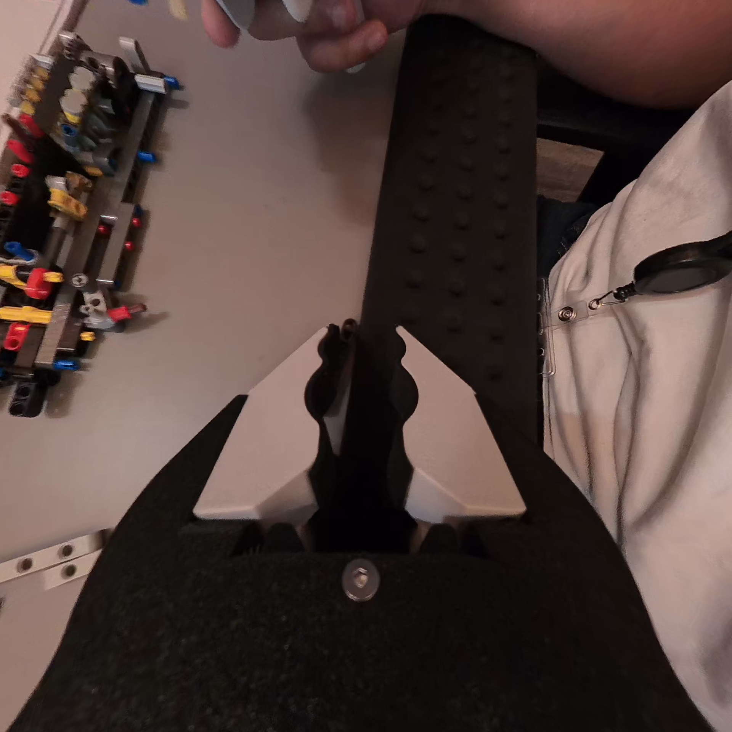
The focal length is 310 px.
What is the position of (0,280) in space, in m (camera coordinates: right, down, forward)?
(-0.180, -0.042, 0.151)

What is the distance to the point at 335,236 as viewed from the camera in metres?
0.194

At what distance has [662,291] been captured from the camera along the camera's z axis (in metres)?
0.152

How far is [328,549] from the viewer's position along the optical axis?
0.463 feet

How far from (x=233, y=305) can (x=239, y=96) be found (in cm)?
15.9

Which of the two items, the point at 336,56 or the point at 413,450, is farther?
the point at 336,56

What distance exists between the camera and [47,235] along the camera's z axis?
0.165 meters

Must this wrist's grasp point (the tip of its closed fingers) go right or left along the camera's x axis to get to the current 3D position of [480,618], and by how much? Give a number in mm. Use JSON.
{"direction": "right", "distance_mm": 17}

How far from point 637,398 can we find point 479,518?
0.523ft

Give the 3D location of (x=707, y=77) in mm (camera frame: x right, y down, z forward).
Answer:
(247, -210, 223)

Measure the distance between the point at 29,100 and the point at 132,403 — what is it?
165 mm

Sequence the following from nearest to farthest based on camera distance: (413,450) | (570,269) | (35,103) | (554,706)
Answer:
(554,706), (413,450), (35,103), (570,269)

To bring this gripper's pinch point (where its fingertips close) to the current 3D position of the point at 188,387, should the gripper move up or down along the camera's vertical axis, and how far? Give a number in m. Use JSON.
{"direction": "down", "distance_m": 0.026}

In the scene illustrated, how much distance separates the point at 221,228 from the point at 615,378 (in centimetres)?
25.1

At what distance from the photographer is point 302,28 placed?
0.527 ft

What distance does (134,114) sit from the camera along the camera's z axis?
194 millimetres

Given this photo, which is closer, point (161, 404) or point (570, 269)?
point (161, 404)

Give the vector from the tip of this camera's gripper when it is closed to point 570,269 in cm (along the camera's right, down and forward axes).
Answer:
(15.0, -5.6, 7.2)

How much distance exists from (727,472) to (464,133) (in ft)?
0.732

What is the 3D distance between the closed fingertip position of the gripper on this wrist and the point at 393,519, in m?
0.085

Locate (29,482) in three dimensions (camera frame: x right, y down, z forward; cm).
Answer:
(-16.1, 5.6, 14.7)

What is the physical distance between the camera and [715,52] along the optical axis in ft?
0.686

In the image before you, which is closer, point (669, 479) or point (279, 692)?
point (279, 692)

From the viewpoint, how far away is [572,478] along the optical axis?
19.6 centimetres

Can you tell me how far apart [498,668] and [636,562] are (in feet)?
0.581

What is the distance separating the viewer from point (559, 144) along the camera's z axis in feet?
3.842

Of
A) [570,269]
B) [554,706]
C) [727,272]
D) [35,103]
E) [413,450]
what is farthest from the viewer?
[570,269]
